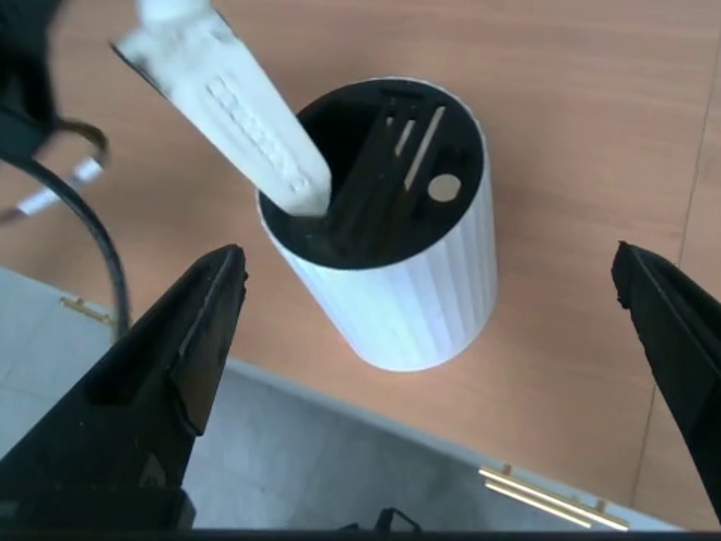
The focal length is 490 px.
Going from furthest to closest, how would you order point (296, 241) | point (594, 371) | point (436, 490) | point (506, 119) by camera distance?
1. point (436, 490)
2. point (506, 119)
3. point (594, 371)
4. point (296, 241)

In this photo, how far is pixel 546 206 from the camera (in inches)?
19.53

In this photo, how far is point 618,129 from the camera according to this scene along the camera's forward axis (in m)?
0.517

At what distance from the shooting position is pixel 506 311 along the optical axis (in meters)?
0.456

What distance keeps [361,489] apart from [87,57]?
42.32 inches

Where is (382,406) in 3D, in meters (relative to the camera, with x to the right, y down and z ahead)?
(0.020, 0.125, 0.449)

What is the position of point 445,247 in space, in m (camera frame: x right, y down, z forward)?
(0.052, -0.014, 0.297)

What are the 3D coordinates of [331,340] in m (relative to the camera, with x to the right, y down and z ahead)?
(-0.029, 0.070, 0.490)

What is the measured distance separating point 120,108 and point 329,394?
595 mm

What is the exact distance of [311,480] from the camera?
125.8cm

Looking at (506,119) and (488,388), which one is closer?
(488,388)

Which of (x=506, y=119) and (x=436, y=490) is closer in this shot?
(x=506, y=119)

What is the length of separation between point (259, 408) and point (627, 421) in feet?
3.779

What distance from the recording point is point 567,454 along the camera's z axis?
38.9cm

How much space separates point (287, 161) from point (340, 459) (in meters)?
1.100

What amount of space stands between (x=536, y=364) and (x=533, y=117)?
0.292 metres

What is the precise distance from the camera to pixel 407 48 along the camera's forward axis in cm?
66.7

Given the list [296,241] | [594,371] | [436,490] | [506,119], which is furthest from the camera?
[436,490]

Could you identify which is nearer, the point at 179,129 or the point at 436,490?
the point at 179,129

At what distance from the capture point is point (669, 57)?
1.786 ft

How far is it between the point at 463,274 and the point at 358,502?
1.030 metres

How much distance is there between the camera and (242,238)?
0.580 m

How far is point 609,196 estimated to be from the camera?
48.3cm
